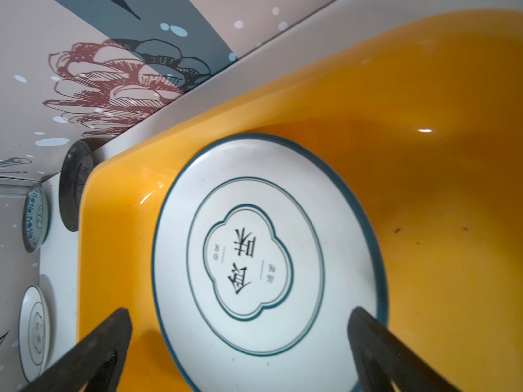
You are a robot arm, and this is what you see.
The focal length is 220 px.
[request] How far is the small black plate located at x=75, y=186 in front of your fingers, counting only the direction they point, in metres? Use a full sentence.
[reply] The approach depth from the fingertips to the small black plate located at x=75, y=186 is about 0.315 meters.
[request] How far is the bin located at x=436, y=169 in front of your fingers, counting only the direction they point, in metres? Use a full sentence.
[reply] The approach depth from the fingertips to the bin located at x=436, y=169 is about 0.062 meters.
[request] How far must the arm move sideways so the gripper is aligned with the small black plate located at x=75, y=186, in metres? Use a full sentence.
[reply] The arm's lateral step to align the jaws with the small black plate located at x=75, y=186 is 0.304 meters left.
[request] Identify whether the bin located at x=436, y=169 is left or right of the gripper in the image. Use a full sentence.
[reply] The bin located at x=436, y=169 lies to the gripper's right.
